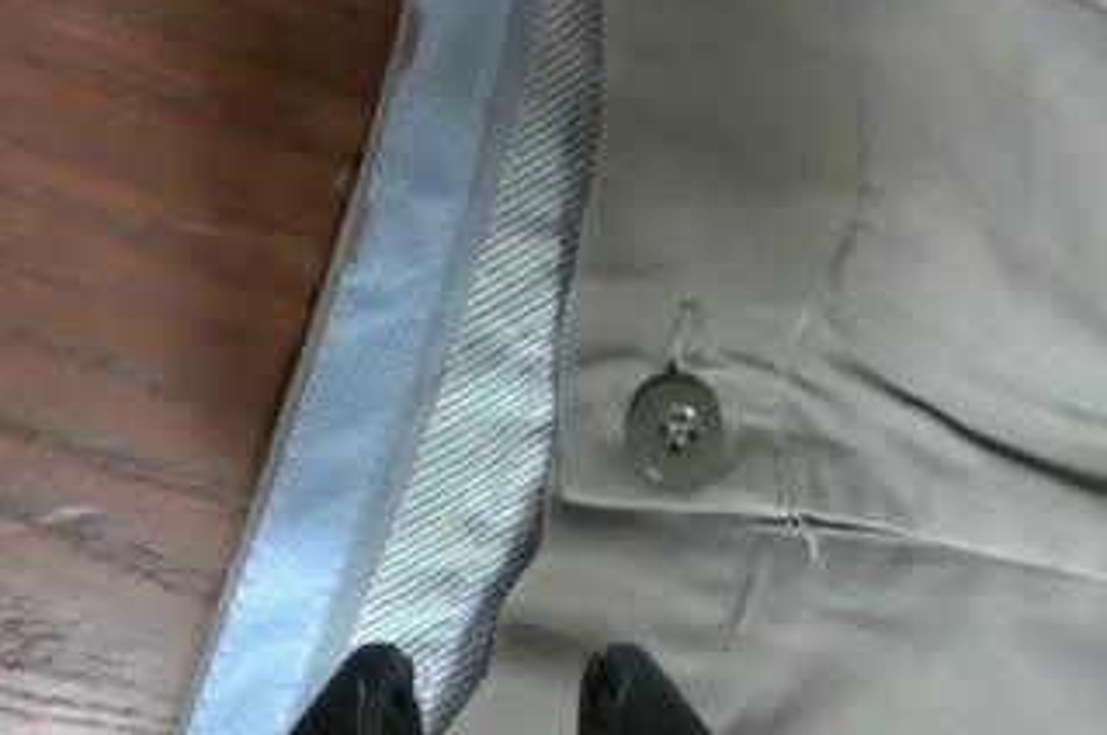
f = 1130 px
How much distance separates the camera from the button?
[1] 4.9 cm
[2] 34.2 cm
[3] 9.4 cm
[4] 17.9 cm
4
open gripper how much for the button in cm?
1.6 cm.
